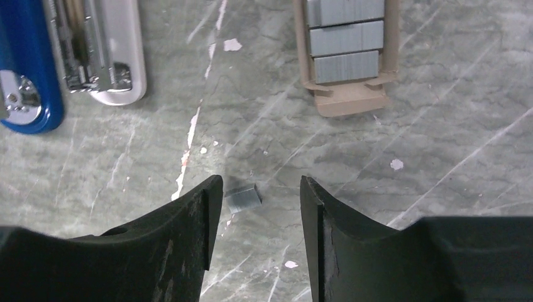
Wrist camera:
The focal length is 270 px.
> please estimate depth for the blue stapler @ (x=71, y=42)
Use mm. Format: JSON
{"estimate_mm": 114}
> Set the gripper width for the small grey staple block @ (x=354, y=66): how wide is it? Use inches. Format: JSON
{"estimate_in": 0.5}
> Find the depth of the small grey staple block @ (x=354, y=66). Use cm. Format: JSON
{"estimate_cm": 13.3}
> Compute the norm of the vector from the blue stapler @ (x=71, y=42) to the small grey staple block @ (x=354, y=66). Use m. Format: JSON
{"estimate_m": 0.127}
